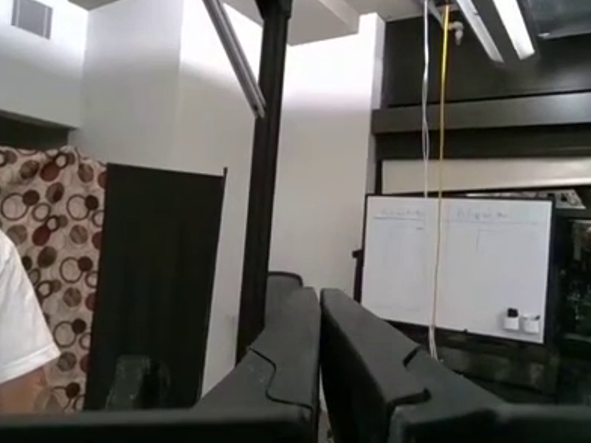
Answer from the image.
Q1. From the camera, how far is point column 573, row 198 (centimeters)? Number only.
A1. 317.0

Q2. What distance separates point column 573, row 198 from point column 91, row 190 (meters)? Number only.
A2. 2.895

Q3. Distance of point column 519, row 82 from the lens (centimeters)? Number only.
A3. 332.3

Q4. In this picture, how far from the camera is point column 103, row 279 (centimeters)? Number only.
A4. 242.5

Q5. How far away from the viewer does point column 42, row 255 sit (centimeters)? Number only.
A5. 220.7

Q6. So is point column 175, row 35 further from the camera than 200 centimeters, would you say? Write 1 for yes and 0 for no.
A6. 1

